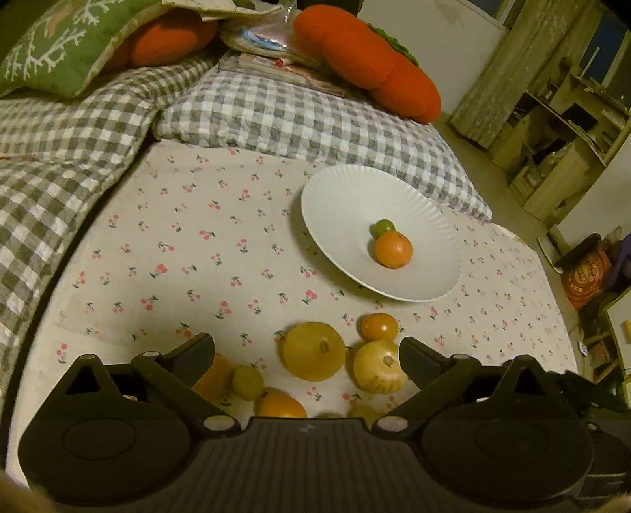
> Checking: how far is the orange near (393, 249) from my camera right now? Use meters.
~0.313 meters
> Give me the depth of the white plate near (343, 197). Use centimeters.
~35.9 centimeters
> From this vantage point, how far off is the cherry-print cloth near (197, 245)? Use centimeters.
~28.9 centimeters
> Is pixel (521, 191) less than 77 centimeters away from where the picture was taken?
no
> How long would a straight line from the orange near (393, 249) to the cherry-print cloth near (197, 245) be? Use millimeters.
~209 millimeters
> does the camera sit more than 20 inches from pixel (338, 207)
no
